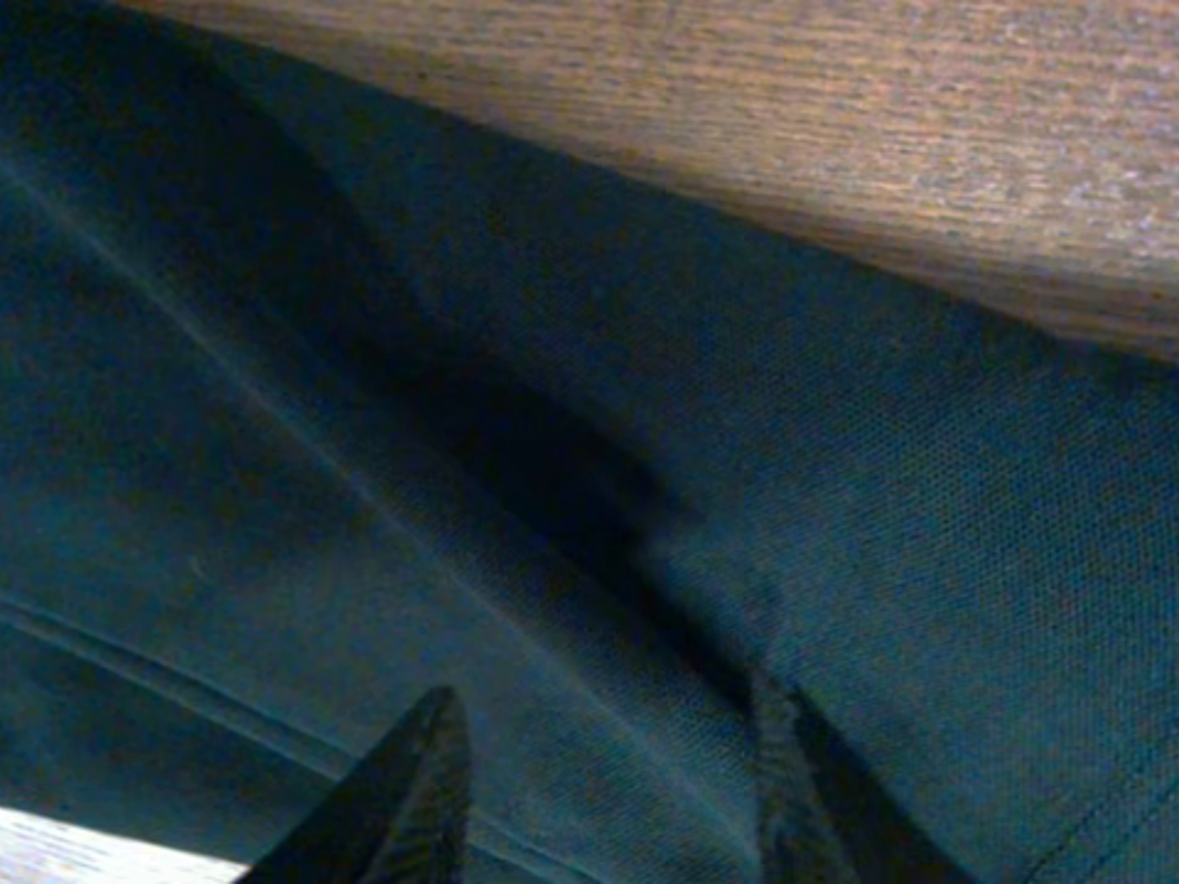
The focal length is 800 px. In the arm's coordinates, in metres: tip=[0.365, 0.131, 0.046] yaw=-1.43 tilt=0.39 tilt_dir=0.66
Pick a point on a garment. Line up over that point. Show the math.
Garment: pixel (327, 413)
Going straight down, the gripper lands at: (621, 640)
Gap right in the picture ≈ -0.051 m
Gap up in the picture ≈ 0.035 m
Picture right, in the arm's axes = (cos(yaw), sin(yaw)) = (cos(-1.43), sin(-1.43)) = (0.140, -0.990)
Picture up, in the arm's axes = (-sin(yaw), cos(yaw)) = (0.990, 0.140)
Move = gap right × picture right + gap up × picture up = -0.051 × (0.140, -0.990) + 0.035 × (0.990, 0.140) = (0.028, 0.055) m
Target = tip + move = (0.365, 0.131) + (0.028, 0.055) = (0.393, 0.186) m
Length of the move = √(0.028² + 0.055²) = 0.062 m
Lined up before moving (within 0.02 m)? 0.062 ≥ 0.02, so no
